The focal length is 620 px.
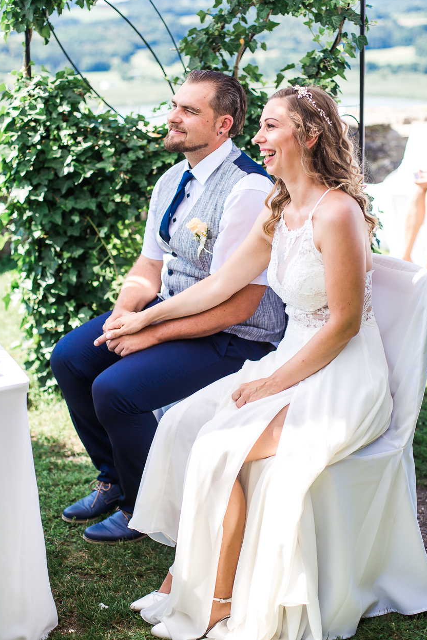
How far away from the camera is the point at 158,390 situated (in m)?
2.16

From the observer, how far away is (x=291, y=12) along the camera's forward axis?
2801mm

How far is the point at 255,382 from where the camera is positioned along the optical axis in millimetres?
1963

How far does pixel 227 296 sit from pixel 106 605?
108 cm

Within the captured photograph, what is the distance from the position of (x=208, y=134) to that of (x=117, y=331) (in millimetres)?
820

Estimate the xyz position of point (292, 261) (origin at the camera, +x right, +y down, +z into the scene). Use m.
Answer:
(0.25, -0.18, 1.93)

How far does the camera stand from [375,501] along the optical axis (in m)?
1.78

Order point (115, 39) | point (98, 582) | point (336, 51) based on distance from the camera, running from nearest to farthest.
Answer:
1. point (98, 582)
2. point (336, 51)
3. point (115, 39)

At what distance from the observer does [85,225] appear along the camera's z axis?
3303 millimetres

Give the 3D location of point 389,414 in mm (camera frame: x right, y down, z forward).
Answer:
(532, 285, 1861)

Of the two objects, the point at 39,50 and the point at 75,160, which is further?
the point at 39,50

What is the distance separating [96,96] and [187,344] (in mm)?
1656

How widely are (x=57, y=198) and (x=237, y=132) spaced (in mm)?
1172

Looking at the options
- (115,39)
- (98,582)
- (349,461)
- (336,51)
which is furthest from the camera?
(115,39)

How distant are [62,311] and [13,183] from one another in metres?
0.72

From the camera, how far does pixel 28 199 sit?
322 cm

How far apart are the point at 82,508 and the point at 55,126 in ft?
6.01

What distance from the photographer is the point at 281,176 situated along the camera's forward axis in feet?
6.51

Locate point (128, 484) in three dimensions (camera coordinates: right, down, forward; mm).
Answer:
(-310, 601, 2279)

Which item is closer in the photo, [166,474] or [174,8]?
[166,474]

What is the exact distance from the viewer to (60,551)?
7.52 ft

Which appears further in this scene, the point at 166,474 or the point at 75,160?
the point at 75,160

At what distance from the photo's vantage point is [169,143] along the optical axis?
237 centimetres
